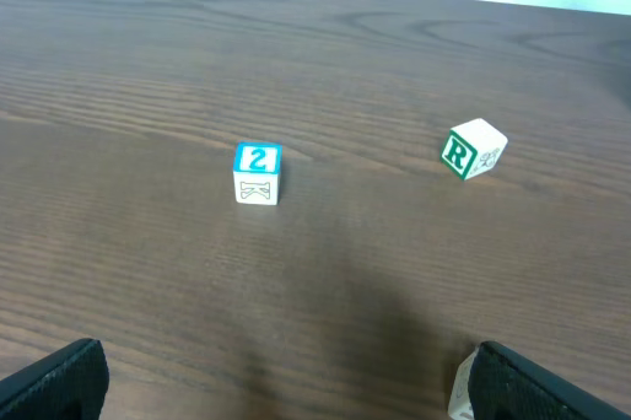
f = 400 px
(1) Drag the cube located at 476,141 horizontally toward the nearest side edge of the frame. Which of its sides is at the front, left or right?
Options: right | left
Solution: right
(2) To set a cup down right next to the cube located at 476,141, which side of the image should it go on, right or left?
Options: right | left
Solution: right
